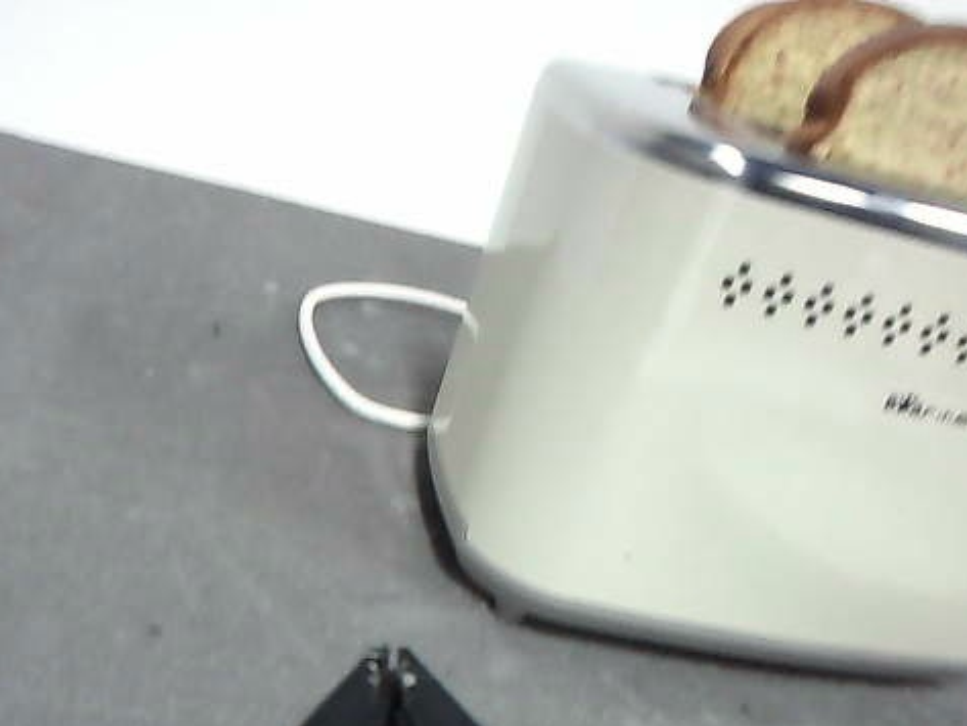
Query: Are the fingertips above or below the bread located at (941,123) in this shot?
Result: below
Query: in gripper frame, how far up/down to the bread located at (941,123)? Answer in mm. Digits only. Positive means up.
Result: 78
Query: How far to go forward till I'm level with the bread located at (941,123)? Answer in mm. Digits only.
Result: 190
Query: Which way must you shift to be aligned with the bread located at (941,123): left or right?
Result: right
